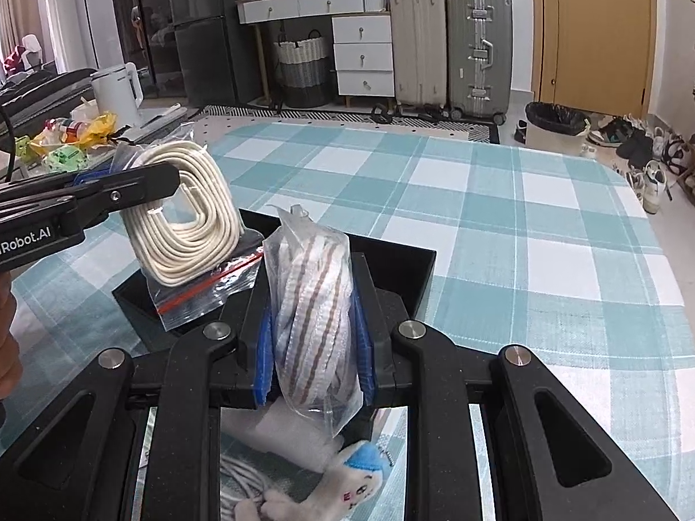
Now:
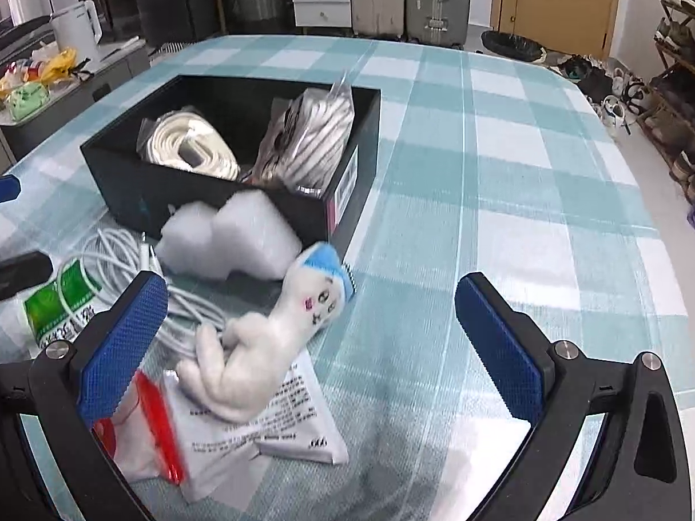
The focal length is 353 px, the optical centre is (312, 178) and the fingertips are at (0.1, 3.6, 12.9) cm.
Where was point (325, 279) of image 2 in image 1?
[364, 476]
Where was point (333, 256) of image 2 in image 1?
[375, 454]
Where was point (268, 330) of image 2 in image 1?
[306, 517]
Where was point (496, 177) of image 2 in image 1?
[545, 318]
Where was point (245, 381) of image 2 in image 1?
out of view
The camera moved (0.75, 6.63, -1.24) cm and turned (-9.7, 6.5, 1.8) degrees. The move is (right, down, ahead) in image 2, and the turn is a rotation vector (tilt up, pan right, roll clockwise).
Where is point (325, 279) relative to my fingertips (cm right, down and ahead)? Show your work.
Same point in image 1: (364, 476)
Lens distortion: too large to triangulate
Estimated depth: about 14.6 cm
Right of the camera = (x - centre x) * depth / focal length = (325 - 312) * 14.6 / 353 = 0.5 cm
Down from the camera = (y - centre y) * depth / focal length = (279 - 178) * 14.6 / 353 = 4.2 cm
From the fingertips = (right, down, depth) - fingertips = (0.5, 4.2, 14.6) - (0.1, 3.6, 12.9) = (0.4, 0.6, 1.7) cm
Between the fingers? maybe
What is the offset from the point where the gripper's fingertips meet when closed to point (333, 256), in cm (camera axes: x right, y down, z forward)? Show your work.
Same point in image 1: (375, 454)
Lens distortion: too large to triangulate
Estimated depth: about 15.4 cm
Right of the camera = (x - centre x) * depth / focal length = (333 - 312) * 15.4 / 353 = 0.9 cm
Down from the camera = (y - centre y) * depth / focal length = (256 - 178) * 15.4 / 353 = 3.4 cm
From the fingertips = (right, down, depth) - fingertips = (0.9, 3.4, 15.4) - (0.1, 3.6, 12.9) = (0.8, -0.2, 2.5) cm
Between the fingers? no
